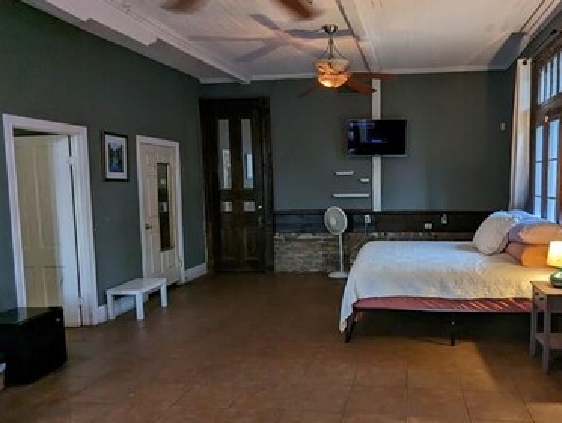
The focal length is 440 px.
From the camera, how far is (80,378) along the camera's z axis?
11.6ft

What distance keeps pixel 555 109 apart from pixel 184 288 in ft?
16.4

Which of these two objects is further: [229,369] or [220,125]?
[220,125]

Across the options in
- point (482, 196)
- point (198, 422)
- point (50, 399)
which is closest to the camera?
point (198, 422)

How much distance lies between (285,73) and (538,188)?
385 centimetres

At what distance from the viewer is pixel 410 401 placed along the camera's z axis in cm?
273

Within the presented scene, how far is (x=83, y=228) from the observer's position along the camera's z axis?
4.71m

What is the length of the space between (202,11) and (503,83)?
4.20m

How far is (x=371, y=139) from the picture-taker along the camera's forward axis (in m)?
6.30

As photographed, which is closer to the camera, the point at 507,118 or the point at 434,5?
the point at 434,5

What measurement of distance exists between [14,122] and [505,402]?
167 inches

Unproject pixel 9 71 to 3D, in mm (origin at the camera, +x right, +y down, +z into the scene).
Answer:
(-2088, -1104, 3904)

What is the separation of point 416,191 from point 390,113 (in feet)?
4.00

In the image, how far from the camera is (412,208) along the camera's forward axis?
6355 millimetres

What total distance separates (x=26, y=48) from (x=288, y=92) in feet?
11.4

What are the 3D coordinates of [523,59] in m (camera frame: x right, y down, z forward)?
(2.78, -1.75, 4.68)

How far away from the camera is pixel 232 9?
4.10m

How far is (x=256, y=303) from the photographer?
17.4ft

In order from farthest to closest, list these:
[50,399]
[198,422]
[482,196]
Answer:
[482,196], [50,399], [198,422]

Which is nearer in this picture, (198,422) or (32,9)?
(198,422)

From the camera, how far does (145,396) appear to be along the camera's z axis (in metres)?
3.15

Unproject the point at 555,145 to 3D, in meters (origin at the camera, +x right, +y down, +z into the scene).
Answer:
(2.74, -0.67, 4.02)

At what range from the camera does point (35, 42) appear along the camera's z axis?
4148 millimetres
